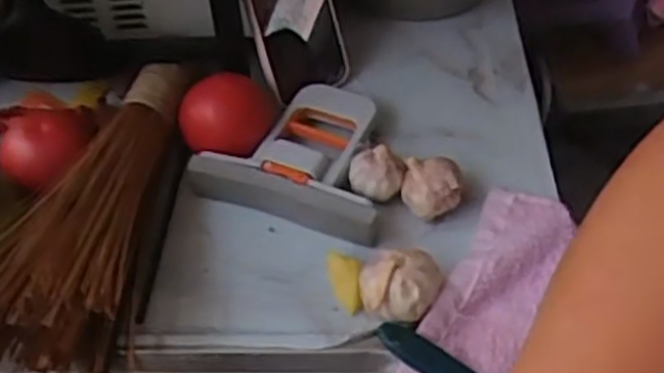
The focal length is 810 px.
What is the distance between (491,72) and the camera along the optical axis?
69.3cm

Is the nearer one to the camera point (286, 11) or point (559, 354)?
point (559, 354)

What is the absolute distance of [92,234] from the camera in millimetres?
505

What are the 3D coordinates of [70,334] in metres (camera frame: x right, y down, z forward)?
(-0.156, 0.089, 0.479)

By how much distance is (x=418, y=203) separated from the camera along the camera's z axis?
0.582 metres

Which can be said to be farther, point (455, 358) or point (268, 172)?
point (268, 172)

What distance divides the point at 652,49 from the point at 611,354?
970 mm

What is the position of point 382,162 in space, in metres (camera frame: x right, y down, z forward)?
(0.036, -0.017, 0.586)

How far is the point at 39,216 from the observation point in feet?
1.655

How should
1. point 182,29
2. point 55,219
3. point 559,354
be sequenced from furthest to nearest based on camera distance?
point 182,29 > point 55,219 > point 559,354

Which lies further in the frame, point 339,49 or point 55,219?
point 339,49

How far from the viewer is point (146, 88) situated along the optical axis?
2.021 ft

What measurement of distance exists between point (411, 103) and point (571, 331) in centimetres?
37.5

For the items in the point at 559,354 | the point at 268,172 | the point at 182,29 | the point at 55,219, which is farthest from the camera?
the point at 182,29

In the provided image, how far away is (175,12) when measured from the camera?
0.652 meters

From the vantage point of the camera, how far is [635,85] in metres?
1.169

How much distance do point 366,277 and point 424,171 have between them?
0.314 ft

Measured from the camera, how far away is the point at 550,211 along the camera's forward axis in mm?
590

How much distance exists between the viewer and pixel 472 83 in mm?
688

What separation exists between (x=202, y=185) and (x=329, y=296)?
5.21 inches

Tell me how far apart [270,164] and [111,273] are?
15.5 centimetres

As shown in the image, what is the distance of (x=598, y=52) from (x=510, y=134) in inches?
20.58

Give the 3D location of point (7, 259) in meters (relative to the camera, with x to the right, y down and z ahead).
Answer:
(-0.196, 0.044, 0.482)
